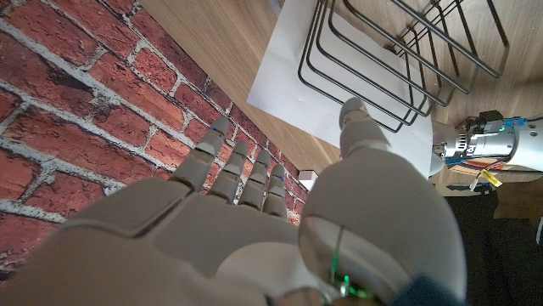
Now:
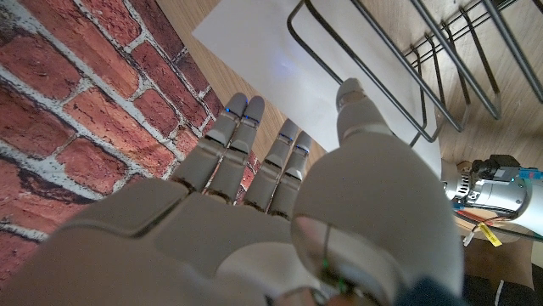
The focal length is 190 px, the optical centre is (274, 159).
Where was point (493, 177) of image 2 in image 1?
[483, 131]
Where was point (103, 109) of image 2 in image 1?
[167, 144]
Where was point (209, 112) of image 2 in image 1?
[236, 124]
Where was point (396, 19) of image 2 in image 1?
[380, 19]
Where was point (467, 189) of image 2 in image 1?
[464, 144]
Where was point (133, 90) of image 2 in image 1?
[182, 124]
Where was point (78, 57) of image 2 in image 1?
[145, 111]
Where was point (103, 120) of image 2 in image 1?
[168, 152]
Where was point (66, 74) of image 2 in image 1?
[141, 126]
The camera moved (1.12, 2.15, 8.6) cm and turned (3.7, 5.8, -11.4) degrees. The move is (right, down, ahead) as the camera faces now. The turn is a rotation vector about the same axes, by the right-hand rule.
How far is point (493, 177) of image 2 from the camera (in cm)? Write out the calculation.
In image 1: (483, 131)
Lens distortion: small
Without the rotation = (483, 131) rotated by (-3.7, -5.8, 11.4) degrees = (445, 181)
Parallax in x = 445 - 493 = -48 px
Pixels from centre = 445 - 274 = 171 px
Depth = (focal length × move right - pixels from centre × move ahead) / parallax = (190 × 1.12 - 171 × 8.6) / (-48) = (212.8 - 1470.6) / (-48) = -1257.8 / (-48) = 26.2 cm
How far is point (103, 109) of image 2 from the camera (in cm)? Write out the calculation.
In image 1: (167, 144)
Lens distortion: small
Without the rotation = (167, 144) rotated by (-3.7, -5.8, 11.4) degrees = (145, 132)
Parallax in x = 145 - 103 = 42 px
Pixels from centre = 145 - 274 = -129 px
Depth = (focal length × move right - pixels from centre × move ahead) / parallax = (190 × 1.12 - (-129) × 8.6) / 42 = (212.8 - (-1109.4)) / 42 = 1322.2 / 42 = 31.5 cm
